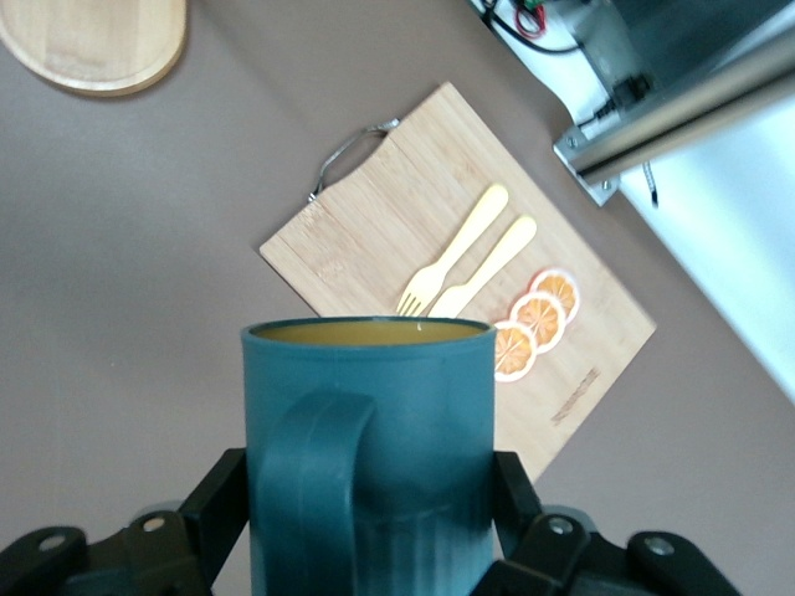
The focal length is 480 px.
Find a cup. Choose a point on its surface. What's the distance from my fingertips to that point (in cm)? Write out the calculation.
Where the fingertips would meet: pixel (371, 485), depth ≈ 16.4 cm
Cup: pixel (370, 410), depth ≈ 10.7 cm
Forward = object depth - fingertip depth = 10.7 - 16.4 = -5.7 cm
Right of the fingertips ≈ 0.4 cm
Down from the fingertips ≈ -3.8 cm
Straight-line distance = √(forward² + right² + down²) = √((-5.7)² + 0.4² + (-3.8)²) = 6.9 cm
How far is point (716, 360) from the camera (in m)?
0.54
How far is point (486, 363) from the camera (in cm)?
12.7
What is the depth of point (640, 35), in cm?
47.4
